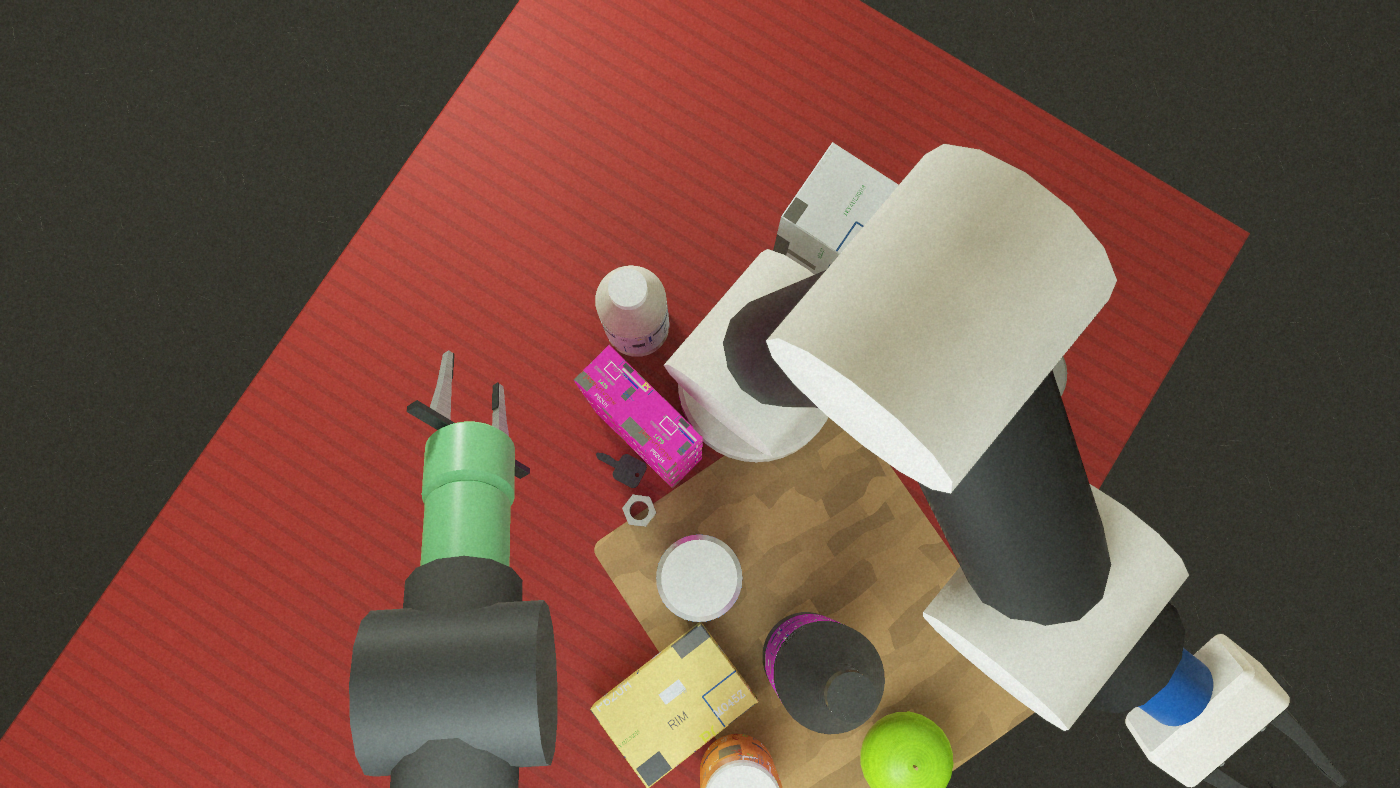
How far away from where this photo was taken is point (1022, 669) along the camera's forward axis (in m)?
0.640

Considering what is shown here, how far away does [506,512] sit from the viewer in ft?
2.576

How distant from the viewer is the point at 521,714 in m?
0.666

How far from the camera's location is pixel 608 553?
1018 mm

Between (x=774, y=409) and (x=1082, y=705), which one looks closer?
(x=1082, y=705)

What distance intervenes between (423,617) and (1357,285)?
1736 millimetres

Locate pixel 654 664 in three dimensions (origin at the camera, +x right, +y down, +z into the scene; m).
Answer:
(-0.037, 0.221, 0.959)

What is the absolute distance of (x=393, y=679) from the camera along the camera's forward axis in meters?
0.668

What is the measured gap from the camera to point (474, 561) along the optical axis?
28.74 inches

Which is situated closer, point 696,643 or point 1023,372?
point 1023,372

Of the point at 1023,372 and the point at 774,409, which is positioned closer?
the point at 1023,372

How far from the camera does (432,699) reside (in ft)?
2.186

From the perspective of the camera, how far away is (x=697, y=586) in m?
0.893

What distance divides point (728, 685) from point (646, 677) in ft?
0.221

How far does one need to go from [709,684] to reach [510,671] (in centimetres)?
32.1

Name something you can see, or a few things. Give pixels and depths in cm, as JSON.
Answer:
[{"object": "box", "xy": [640, 416], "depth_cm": 84.4}, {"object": "bottle", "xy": [823, 672], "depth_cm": 75.9}]

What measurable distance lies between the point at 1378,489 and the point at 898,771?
4.265ft

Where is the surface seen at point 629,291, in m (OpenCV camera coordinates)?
(-0.054, -0.079, 0.903)
